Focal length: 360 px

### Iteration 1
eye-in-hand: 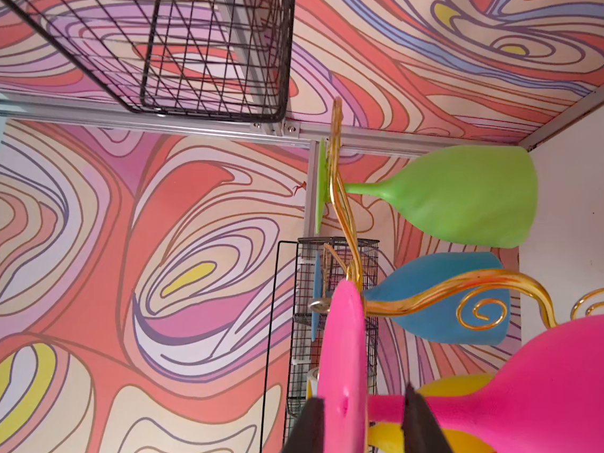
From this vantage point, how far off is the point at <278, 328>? about 0.651 m
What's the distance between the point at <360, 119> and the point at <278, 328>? about 0.379 m

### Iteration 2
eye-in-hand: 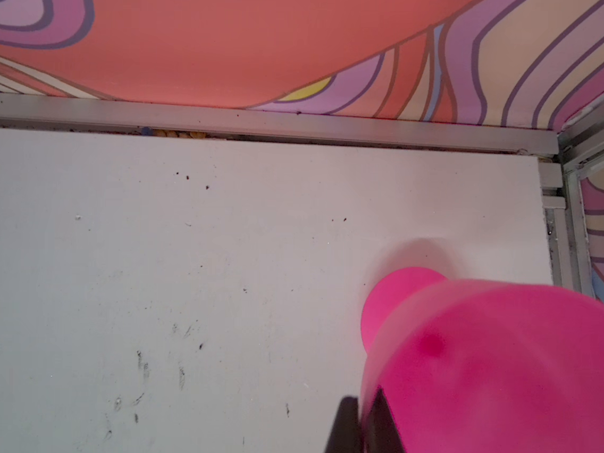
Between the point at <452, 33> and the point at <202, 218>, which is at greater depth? the point at <202, 218>
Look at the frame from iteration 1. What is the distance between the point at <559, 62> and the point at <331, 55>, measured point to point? about 0.293 m
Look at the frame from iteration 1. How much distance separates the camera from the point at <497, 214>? about 0.247 m
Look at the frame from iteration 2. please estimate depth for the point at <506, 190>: about 0.270 m
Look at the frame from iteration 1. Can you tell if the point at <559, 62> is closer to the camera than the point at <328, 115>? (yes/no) yes
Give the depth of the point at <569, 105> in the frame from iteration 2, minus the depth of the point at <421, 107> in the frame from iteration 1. -0.297 m
